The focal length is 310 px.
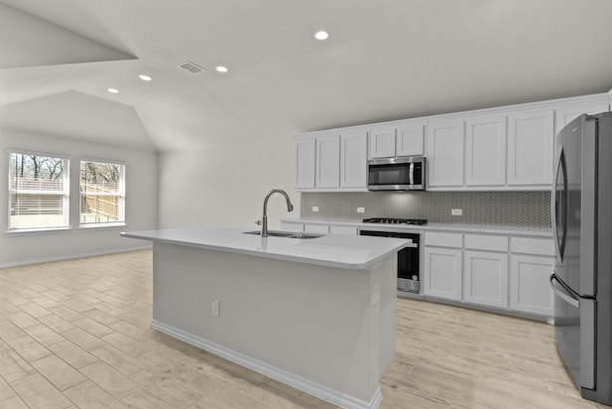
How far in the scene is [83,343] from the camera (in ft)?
8.59

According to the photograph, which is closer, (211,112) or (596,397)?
(596,397)

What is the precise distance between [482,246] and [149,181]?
7203 millimetres

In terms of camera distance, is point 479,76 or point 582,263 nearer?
point 582,263

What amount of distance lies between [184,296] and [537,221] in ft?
12.5

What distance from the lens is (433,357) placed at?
240 centimetres

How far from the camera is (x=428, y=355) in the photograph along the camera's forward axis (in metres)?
2.42

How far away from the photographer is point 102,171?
677 cm

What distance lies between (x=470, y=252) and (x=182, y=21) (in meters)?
3.80

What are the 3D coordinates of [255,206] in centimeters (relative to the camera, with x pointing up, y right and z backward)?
(-5, -99, -620)

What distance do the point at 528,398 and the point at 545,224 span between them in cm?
231

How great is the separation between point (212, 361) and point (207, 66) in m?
3.35

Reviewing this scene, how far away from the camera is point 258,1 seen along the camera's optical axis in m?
2.73

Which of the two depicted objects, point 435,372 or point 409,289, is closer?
point 435,372

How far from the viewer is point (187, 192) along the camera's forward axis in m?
7.25

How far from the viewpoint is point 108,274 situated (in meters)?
4.94

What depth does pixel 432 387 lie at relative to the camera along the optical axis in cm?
202

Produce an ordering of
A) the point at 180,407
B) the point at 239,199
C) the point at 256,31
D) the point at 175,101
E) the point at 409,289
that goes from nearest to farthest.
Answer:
1. the point at 180,407
2. the point at 256,31
3. the point at 409,289
4. the point at 175,101
5. the point at 239,199

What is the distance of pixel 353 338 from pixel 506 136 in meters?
2.86

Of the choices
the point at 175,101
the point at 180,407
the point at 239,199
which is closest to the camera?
the point at 180,407

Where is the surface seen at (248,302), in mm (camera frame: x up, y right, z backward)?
(-706, -414, -2271)

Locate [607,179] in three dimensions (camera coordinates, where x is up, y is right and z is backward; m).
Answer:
(0.15, 1.80, -1.84)

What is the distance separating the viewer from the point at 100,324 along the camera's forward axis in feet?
9.92
